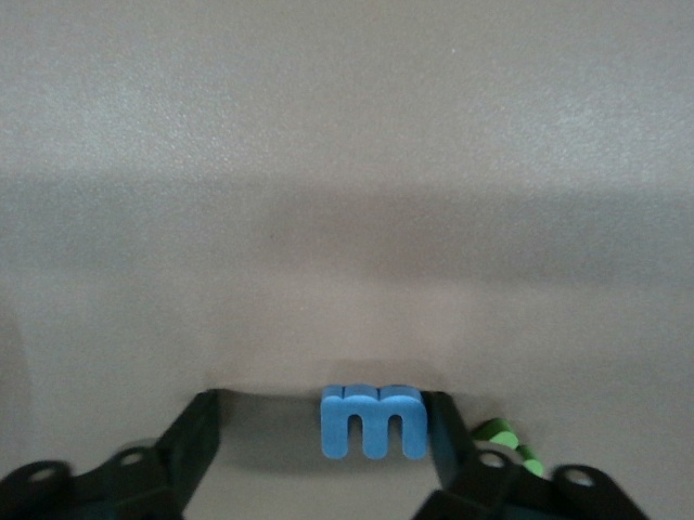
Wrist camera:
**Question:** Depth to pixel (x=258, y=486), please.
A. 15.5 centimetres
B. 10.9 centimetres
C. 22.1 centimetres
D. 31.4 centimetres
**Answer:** A

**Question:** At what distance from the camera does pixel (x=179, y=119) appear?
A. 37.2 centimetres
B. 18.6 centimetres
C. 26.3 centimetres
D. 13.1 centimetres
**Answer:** D

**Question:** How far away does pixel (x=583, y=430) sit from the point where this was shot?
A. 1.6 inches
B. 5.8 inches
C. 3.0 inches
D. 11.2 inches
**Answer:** B

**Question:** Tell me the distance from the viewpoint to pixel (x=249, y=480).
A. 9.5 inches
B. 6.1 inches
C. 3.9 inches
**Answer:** B

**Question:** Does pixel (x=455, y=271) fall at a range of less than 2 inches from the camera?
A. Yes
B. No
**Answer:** B

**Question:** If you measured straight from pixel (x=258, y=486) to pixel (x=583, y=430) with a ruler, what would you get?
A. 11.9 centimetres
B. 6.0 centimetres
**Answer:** A

